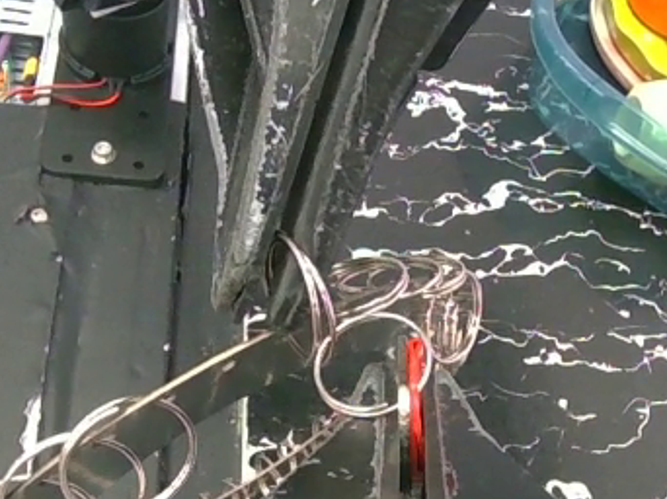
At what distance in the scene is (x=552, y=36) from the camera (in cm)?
51.3

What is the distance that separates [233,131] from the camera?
14.9 cm

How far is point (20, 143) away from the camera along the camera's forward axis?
1.564 ft

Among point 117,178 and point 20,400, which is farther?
point 117,178

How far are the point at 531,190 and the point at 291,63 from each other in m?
0.46

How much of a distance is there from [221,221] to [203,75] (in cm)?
3.7

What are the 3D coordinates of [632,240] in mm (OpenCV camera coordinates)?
(221, -7, 544)

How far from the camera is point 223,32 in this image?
6.24 inches

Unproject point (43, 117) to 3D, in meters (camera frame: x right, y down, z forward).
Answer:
(-0.174, -0.079, 0.489)

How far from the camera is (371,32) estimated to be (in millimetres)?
119

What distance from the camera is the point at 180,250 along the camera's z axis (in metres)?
0.47

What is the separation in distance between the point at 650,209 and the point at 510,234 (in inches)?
5.06

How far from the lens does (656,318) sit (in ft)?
1.68

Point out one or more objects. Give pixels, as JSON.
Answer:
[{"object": "small red key", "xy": [416, 377]}, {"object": "keyring", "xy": [373, 316]}]

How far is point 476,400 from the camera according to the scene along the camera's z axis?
451mm

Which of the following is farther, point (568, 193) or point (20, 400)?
point (568, 193)

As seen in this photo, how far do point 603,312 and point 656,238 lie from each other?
0.293 feet

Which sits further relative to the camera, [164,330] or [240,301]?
[164,330]
